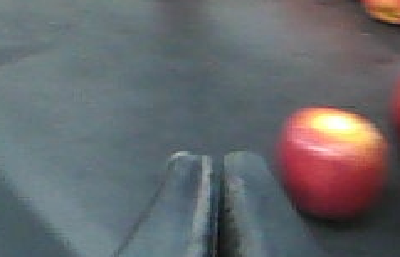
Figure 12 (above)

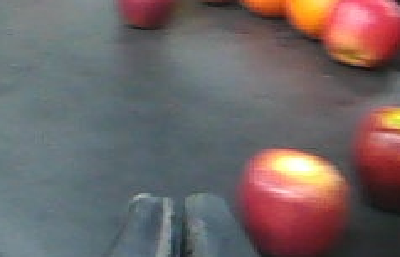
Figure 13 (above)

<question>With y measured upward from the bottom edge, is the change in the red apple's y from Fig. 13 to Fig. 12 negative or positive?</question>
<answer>positive</answer>
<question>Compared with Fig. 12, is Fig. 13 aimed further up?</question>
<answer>yes</answer>
